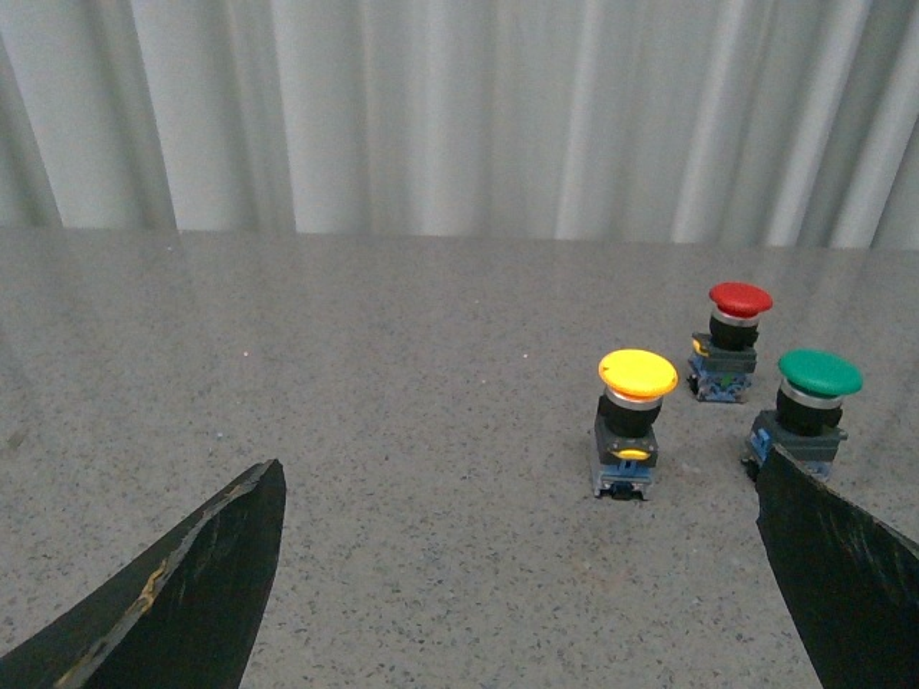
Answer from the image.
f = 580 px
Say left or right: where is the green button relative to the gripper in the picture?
Right.

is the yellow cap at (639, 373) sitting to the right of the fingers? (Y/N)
Y.

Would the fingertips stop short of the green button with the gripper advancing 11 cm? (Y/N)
Y.

